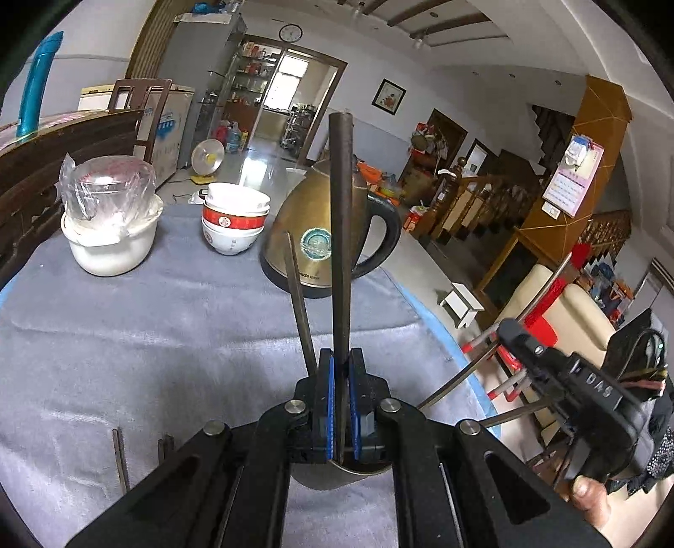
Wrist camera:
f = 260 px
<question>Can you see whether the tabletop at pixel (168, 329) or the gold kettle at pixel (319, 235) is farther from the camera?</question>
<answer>The gold kettle.</answer>
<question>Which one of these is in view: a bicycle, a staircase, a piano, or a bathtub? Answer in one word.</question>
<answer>Staircase</answer>
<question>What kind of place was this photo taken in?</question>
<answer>Inside a home</answer>
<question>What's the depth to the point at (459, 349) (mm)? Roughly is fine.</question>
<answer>492 mm.</answer>
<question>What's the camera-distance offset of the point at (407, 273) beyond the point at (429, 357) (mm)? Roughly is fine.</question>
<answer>1742 mm.</answer>
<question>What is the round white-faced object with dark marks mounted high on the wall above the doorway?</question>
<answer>It is a wall clock.</answer>
